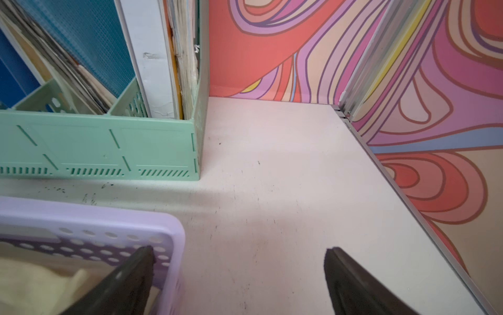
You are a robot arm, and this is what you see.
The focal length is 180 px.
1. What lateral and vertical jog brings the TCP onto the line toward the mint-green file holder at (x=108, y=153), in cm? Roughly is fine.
16 centimetres left, 0 centimetres up.
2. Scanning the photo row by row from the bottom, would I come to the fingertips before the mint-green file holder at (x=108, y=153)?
Yes.
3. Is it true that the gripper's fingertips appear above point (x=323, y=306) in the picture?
Yes.
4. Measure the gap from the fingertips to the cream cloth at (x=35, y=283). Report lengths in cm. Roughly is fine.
Approximately 11 centimetres.
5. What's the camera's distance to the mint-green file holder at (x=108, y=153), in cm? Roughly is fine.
Approximately 20 centimetres.
